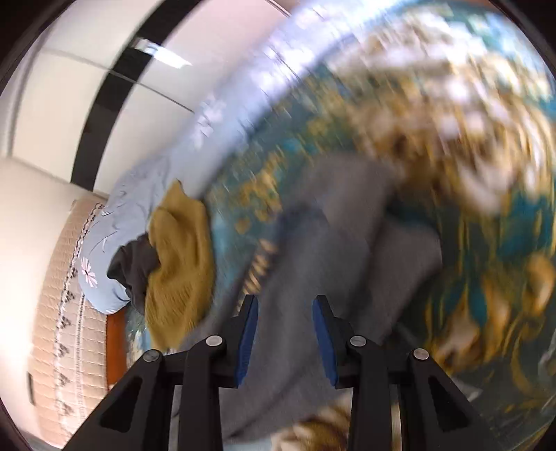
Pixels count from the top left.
> Compare the depth of the mustard garment at column 181, row 250 and point column 435, row 143; which is closer to the camera?
Point column 435, row 143
> Determine whether point column 131, row 312 is positioned farther from the camera than point column 401, row 250. True or false?
True
> how much further is point column 278, row 402 than point column 230, row 365 from the cam
Answer in m.
0.087 metres
